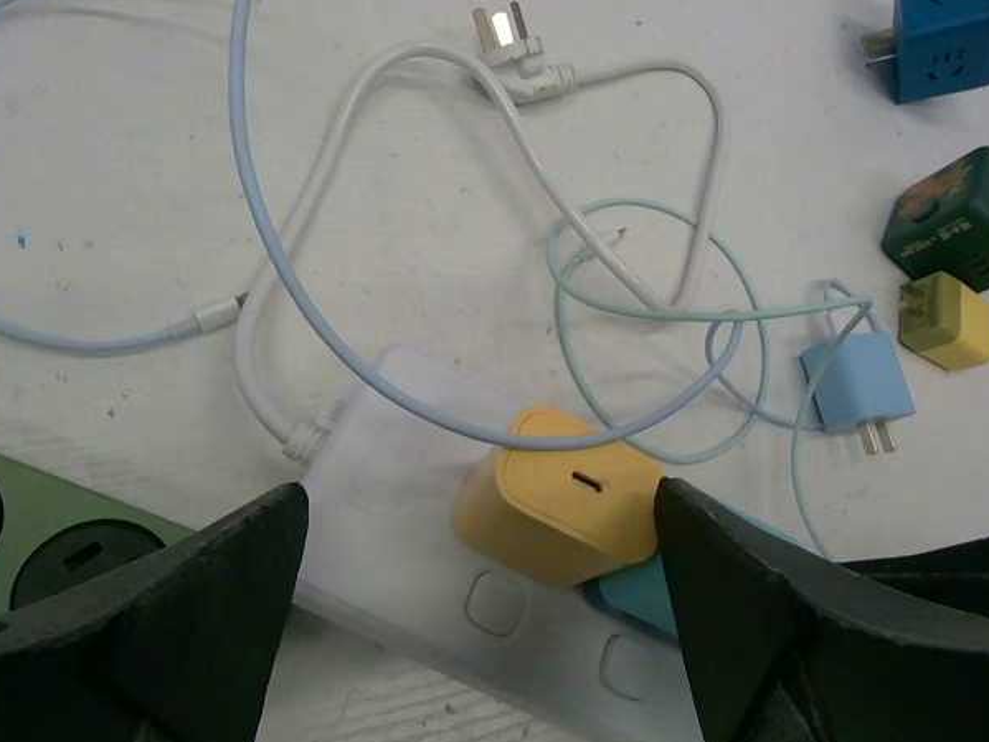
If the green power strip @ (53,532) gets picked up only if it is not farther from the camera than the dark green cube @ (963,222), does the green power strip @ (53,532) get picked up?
yes
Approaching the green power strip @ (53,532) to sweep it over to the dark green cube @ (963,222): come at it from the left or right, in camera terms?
left
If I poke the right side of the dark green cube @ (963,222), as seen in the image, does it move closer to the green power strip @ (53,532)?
yes
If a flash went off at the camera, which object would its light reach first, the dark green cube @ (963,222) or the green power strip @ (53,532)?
the green power strip
